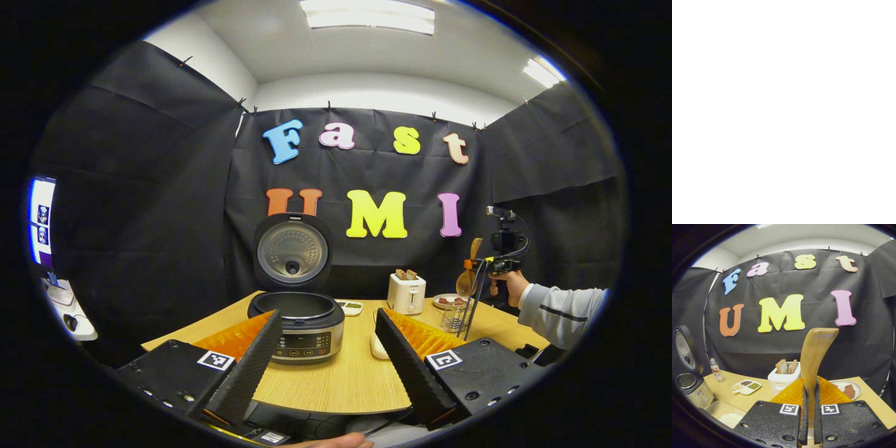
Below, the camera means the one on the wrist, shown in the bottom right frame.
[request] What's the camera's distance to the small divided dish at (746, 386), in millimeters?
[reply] 503
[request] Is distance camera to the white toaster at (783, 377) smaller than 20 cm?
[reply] No.
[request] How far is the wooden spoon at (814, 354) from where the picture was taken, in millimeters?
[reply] 88
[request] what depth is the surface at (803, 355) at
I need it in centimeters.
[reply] 9.3
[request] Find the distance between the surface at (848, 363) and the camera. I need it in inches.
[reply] 22.6
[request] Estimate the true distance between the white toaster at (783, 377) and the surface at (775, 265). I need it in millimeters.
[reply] 1045
